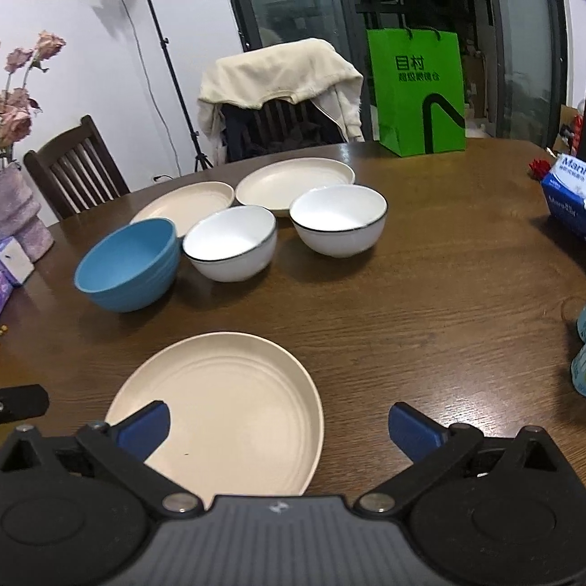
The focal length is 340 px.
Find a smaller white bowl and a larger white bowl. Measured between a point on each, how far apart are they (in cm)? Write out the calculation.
Smaller white bowl: pixel (338, 219), depth ~ 42.7 cm
Larger white bowl: pixel (230, 241), depth ~ 43.5 cm
Offset across the image ~ 14.7 cm
Depth offset = 43.5 - 42.7 = 0.8 cm
Total distance = sqrt(offset across the image**2 + depth offset**2) = sqrt(14.7**2 + 0.8**2) = 14.7 cm
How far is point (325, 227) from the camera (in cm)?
42.5
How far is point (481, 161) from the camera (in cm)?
54.7
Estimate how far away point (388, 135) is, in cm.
60.1
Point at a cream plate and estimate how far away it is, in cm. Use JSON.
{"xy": [235, 397], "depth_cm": 29.7}
